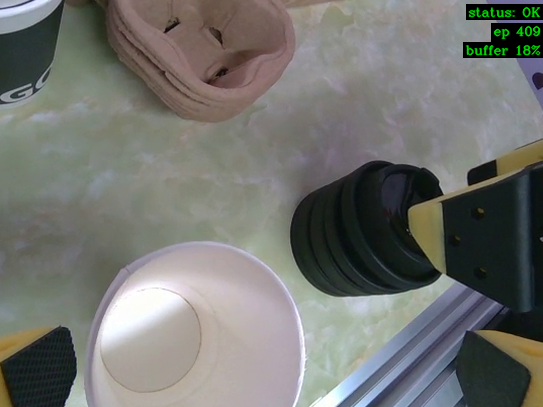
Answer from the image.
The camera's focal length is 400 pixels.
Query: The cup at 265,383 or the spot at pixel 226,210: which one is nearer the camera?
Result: The cup at 265,383
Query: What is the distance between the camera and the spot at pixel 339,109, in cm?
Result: 36.7 centimeters
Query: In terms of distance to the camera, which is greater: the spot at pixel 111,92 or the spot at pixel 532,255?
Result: The spot at pixel 111,92
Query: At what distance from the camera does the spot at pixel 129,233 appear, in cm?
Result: 25.5 centimeters
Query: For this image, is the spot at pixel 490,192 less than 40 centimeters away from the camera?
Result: Yes
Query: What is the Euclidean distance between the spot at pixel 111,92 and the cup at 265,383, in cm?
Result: 21.2 centimeters
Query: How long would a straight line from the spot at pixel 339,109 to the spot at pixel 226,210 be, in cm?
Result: 15.3 centimeters
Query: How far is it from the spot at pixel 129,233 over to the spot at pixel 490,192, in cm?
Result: 20.5 centimeters
